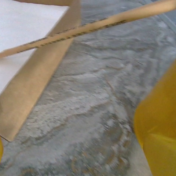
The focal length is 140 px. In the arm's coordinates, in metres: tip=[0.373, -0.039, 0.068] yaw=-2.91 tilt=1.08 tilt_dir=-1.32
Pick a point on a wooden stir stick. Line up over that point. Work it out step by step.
Wooden stir stick: pixel (82, 29)
Where the gripper would land: (75, 158)
Error right in the picture ≈ 0.008 m
Error up in the picture ≈ 0.062 m
Picture right, in the arm's axes = (cos(yaw), sin(yaw)) = (cos(-2.91), sin(-2.91)) = (-0.973, -0.230)
Picture up, in the arm's axes = (-sin(yaw), cos(yaw)) = (0.230, -0.973)
Move = error right * picture right + error up * picture up = 0.008 * (-0.973, -0.230) + 0.062 * (0.230, -0.973) = (0.006, -0.062) m
New position = tip + move = (0.373, -0.039) + (0.006, -0.062) = (0.379, -0.101) m
Distance to move = sqrt(0.006^2 + (-0.062)^2) = 0.062 m
Lined up to begin with (within 0.02 m)? 0.062 >= 0.02, so no
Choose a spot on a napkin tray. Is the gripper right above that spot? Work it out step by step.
Napkin tray: pixel (23, 91)
Where the gripper would land: (75, 158)
Error right in the picture ≈ -0.047 m
Error up in the picture ≈ 0.052 m
Picture right, in the arm's axes = (cos(yaw), sin(yaw)) = (cos(-2.91), sin(-2.91)) = (-0.973, -0.230)
Picture up, in the arm's axes = (-sin(yaw), cos(yaw)) = (0.230, -0.973)
Move = error right * picture right + error up * picture up = -0.047 * (-0.973, -0.230) + 0.052 * (0.230, -0.973) = (0.058, -0.040) m
New position = tip + move = (0.373, -0.039) + (0.058, -0.040) = (0.431, -0.079) m
Distance to move = sqrt(0.058^2 + (-0.040)^2) = 0.070 m
Lined up (within 0.02 m)? 0.070 >= 0.02, so no
